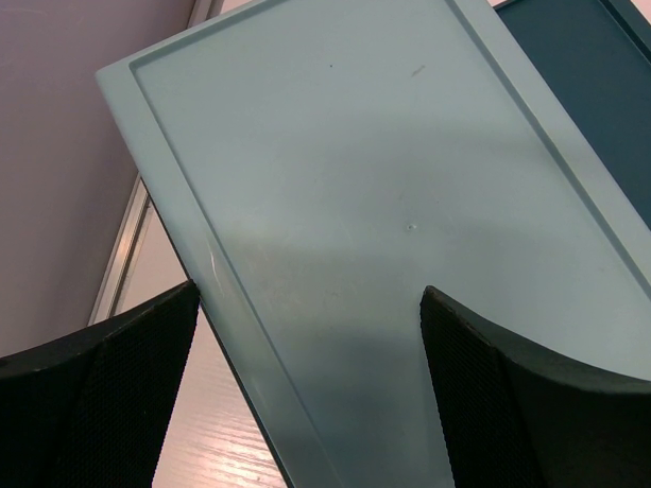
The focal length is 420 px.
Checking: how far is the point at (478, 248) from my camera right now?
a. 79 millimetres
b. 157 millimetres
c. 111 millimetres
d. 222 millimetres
b.

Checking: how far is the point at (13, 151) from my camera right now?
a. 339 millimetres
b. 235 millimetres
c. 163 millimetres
b.

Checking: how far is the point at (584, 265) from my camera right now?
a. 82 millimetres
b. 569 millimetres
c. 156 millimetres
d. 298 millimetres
c.

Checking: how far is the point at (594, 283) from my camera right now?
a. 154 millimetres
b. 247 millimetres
a.

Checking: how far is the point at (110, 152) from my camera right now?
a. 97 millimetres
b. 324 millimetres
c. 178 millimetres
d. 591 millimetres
b.

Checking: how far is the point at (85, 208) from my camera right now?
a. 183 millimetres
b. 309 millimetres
b.

